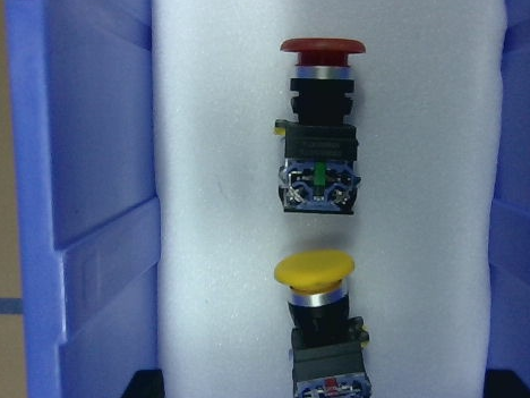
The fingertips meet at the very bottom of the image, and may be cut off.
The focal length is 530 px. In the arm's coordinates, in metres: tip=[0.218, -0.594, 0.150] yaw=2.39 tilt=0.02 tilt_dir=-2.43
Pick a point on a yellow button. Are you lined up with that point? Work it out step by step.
Yellow button: at (316, 271)
Spot straight below the gripper: (316, 299)
Gap right in the image ~ 0.000 m
Gap up in the image ~ 0.013 m
Image right, in the arm's axes = (cos(yaw), sin(yaw)) = (cos(2.39), sin(2.39)) = (-0.731, 0.683)
Image up, in the arm's axes = (-sin(yaw), cos(yaw)) = (-0.683, -0.731)
Move = gap right * image right + gap up * image up = 0.000 * (-0.731, 0.683) + 0.013 * (-0.683, -0.731) = (-0.009, -0.010) m
Target = tip + move = (0.218, -0.594) + (-0.009, -0.010) = (0.209, -0.604) m
Distance to move = sqrt((-0.009)**2 + (-0.010)**2) = 0.013 m
Lined up (within 0.02 m)? 0.013 < 0.02, so yes
